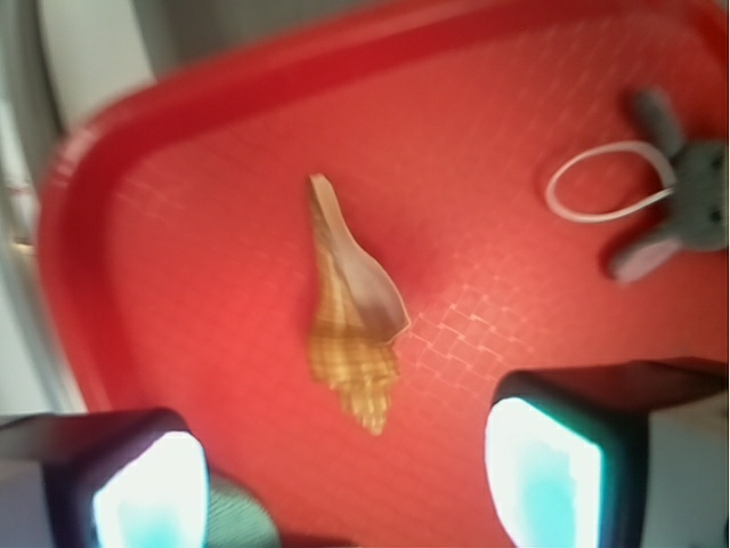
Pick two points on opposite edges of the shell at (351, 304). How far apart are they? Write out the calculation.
Actual span: about 2.6 cm
Endpoints: (316, 304), (403, 304)
Apparent span = 403 - 316 = 87 px
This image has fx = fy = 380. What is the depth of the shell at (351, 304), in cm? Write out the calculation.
Depth = focal length * actual span / apparent span = 380 * 2.6 / 87 = 11.4 cm
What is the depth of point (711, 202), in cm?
10.2
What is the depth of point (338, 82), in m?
0.123
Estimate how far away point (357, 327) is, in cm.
10.7
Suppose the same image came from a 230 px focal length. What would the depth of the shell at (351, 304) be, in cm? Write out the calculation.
Depth = focal length * actual span / apparent span = 230 * 2.6 / 87 = 6.9 cm
